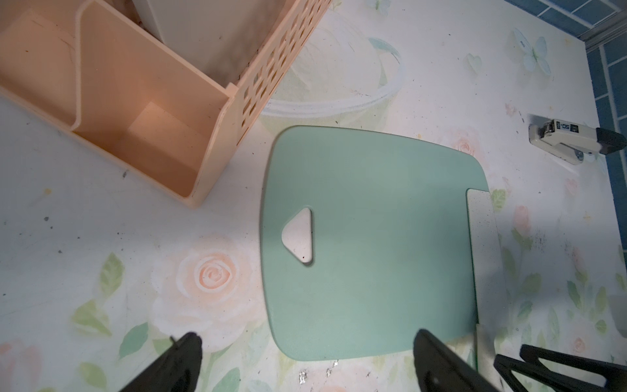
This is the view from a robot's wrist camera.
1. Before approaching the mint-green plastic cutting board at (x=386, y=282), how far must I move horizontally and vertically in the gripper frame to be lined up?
right by 9 cm, down by 11 cm
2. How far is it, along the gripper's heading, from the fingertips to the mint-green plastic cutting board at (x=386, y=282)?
about 13 cm
